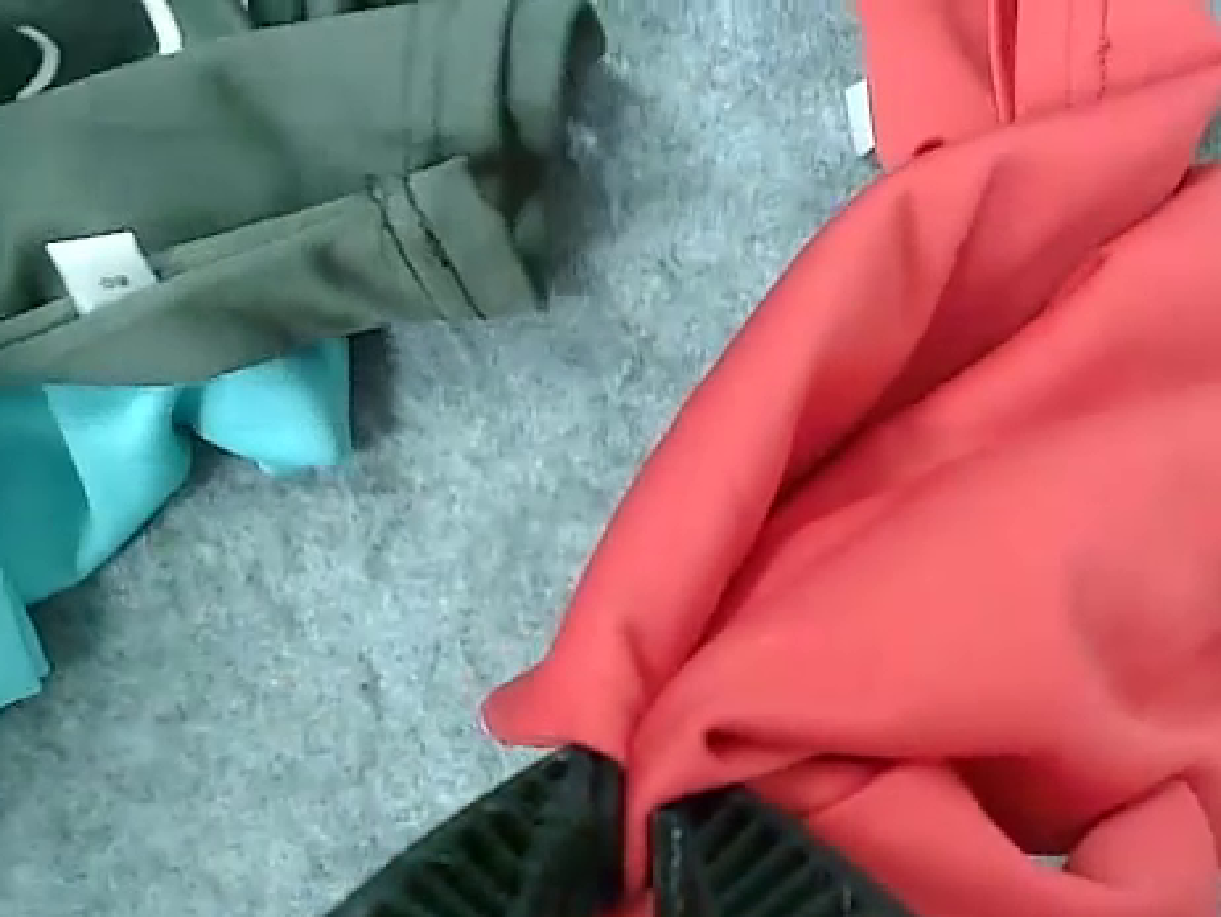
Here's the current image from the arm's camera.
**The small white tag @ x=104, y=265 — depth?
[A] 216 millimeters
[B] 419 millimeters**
A

